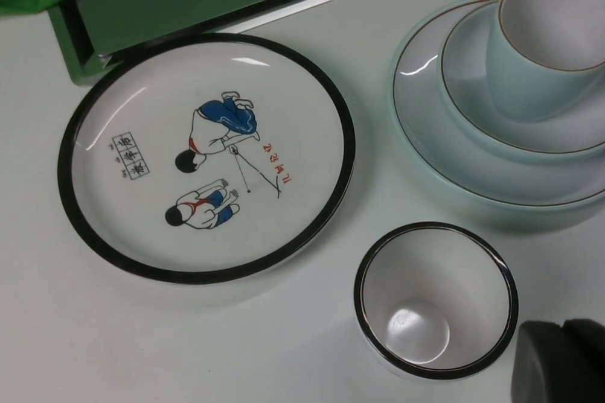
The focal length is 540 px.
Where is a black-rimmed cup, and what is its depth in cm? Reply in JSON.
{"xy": [436, 299], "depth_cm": 31.9}
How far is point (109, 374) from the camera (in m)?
0.314
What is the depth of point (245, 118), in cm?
38.4
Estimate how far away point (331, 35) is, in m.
0.428
